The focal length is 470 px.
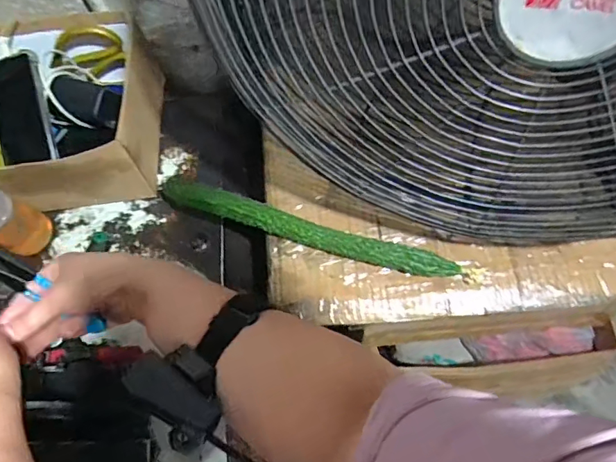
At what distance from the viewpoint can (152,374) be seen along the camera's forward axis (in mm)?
324

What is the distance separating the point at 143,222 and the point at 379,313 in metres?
0.296

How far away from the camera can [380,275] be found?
0.455m

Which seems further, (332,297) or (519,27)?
(332,297)

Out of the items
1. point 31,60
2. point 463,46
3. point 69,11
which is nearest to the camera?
point 463,46

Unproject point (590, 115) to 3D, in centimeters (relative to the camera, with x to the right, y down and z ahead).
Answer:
(17.5, -7.2, 29.0)

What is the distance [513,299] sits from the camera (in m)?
0.442

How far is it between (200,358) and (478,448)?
0.625 feet

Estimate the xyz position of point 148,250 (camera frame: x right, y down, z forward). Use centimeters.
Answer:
(-18.2, 2.3, 53.3)

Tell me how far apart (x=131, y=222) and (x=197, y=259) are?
9.7 centimetres

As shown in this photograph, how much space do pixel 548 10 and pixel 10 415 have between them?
0.366m

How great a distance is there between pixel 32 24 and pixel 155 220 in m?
0.353

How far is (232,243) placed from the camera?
1.787 ft

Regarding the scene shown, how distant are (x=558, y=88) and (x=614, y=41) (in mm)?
37

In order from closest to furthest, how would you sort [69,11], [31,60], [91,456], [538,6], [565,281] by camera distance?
1. [538,6]
2. [91,456]
3. [565,281]
4. [31,60]
5. [69,11]

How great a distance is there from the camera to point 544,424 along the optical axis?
237mm

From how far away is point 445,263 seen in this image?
433 millimetres

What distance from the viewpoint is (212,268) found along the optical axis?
521 mm

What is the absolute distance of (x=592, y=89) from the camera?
0.897ft

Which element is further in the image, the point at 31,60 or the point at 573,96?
the point at 31,60

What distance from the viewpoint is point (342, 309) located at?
44.8cm

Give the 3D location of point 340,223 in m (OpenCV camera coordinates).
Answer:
(0.033, -0.007, 0.480)

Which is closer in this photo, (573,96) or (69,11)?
(573,96)
